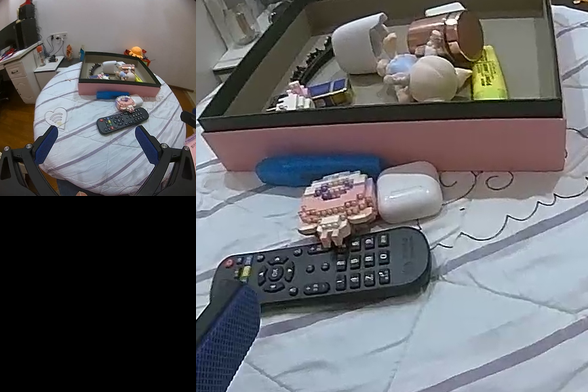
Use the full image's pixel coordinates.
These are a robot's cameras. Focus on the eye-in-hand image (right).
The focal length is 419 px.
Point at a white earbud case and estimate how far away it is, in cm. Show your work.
Location: (409, 195)
Edge pixels: (376, 199), (441, 186)
Size in the image = sqrt((441 - 376)^2 + (199 - 186)^2) = 66 px
True size ≈ 4.3 cm
Distance from the camera = focal length * true size / size in the image = 419 * 4.3 / 66 = 27.3 cm
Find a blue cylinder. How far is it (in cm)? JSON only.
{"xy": [318, 168], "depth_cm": 29.7}
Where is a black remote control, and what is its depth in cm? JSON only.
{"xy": [332, 268], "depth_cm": 24.5}
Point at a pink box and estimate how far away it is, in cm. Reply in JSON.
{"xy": [413, 141], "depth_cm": 27.8}
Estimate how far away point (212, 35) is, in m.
1.126
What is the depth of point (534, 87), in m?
0.338
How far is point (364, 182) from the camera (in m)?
0.275
